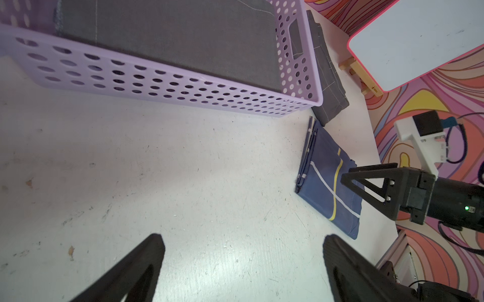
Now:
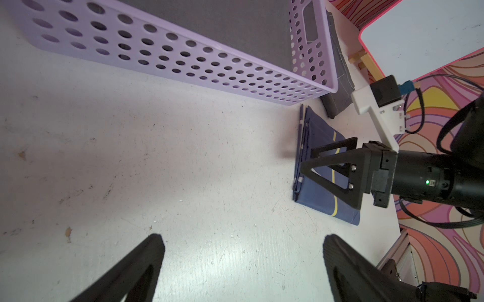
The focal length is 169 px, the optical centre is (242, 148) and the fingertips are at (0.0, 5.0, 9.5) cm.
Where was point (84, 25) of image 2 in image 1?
[82, 68]
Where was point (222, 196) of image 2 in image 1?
[214, 209]
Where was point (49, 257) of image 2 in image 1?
[54, 275]
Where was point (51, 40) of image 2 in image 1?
[53, 80]
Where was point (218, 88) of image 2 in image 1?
[208, 107]
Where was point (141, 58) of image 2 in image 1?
[134, 89]
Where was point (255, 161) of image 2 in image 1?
[247, 173]
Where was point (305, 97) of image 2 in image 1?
[292, 109]
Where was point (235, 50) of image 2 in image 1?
[219, 79]
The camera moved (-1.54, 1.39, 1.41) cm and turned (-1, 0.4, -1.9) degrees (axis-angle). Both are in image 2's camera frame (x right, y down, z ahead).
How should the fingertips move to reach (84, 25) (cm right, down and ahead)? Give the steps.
Same point in image 1: (82, 68)
Lens distortion: small
Without the rotation = (82, 68) rotated by (1, -0.4, 1.9) degrees = (81, 58)
Disparity in y = 58 - 25 = 33 px
Pixels from centre = 58 - 148 = -90 px
Depth = (focal length * move down - pixels from centre * move ahead) / disparity = (169 * 1.39 - (-90) * 1.41) / 33 = (234.91 - (-126.9)) / 33 = 361.81 / 33 = 11.0 cm
Right of the camera ≈ -10.3 cm
Down from the camera ≈ -7.6 cm
From the fingertips = (right, down, depth) - fingertips = (-10.3, -7.6, 11.0) - (0.0, 5.0, 9.5) = (-10.3, -12.6, 1.5) cm
Between the fingers? no
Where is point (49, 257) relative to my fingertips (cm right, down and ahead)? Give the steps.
Same point in image 1: (54, 275)
Lens distortion: small
Without the rotation = (54, 275) rotated by (1, -0.4, 1.9) degrees = (50, 265)
Disparity in y = 265 - 257 = 8 px, too small to triangulate
Depth ≈ 12.2 cm
Right of the camera ≈ -13.9 cm
Down from the camera ≈ 7.4 cm
From the fingertips = (right, down, depth) - fingertips = (-13.9, 7.4, 12.2) - (0.0, 5.0, 9.5) = (-13.9, 2.4, 2.7) cm
Between the fingers? no
